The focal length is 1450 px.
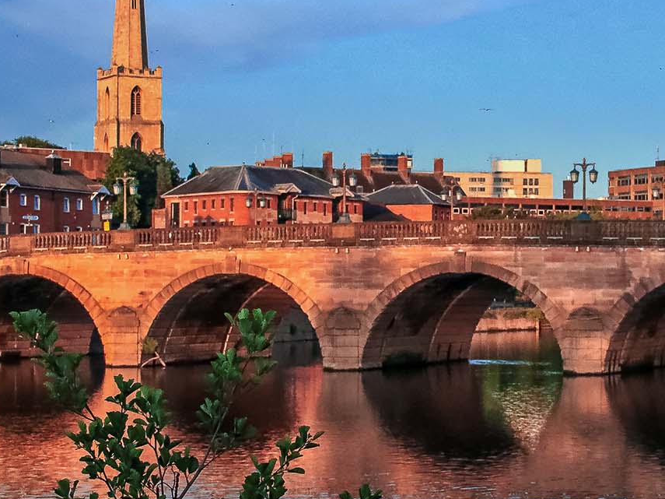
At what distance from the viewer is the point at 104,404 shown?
1815 inches

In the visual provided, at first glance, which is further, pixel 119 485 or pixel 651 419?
pixel 651 419

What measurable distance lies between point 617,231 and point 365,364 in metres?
11.6

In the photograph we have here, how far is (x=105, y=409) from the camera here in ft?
148

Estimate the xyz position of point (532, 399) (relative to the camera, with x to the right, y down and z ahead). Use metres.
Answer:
(6.76, 5.09, 48.81)

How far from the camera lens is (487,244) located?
52.9 m

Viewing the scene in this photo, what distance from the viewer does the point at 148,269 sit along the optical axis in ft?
196

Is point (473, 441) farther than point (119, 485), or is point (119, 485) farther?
point (473, 441)

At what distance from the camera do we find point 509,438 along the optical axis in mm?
39393

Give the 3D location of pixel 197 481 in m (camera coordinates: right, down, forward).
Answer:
(-2.86, 4.95, 31.49)

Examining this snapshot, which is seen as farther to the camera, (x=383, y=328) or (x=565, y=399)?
(x=383, y=328)

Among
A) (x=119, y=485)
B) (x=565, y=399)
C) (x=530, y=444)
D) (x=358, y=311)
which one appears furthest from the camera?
(x=358, y=311)

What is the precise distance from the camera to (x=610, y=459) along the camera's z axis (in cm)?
3483

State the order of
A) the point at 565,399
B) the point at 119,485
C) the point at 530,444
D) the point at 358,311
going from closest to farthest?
the point at 119,485 < the point at 530,444 < the point at 565,399 < the point at 358,311

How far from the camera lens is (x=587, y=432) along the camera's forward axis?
131 feet

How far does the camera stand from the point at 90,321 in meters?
71.3

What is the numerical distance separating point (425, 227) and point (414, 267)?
161cm

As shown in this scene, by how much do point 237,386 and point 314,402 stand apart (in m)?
37.7

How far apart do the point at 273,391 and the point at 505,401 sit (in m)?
9.06

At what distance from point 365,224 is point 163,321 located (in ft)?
35.4

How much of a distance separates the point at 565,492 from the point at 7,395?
93.7 feet

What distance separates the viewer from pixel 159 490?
10.1 m

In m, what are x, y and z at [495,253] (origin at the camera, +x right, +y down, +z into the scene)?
(5.94, 0.15, 52.77)
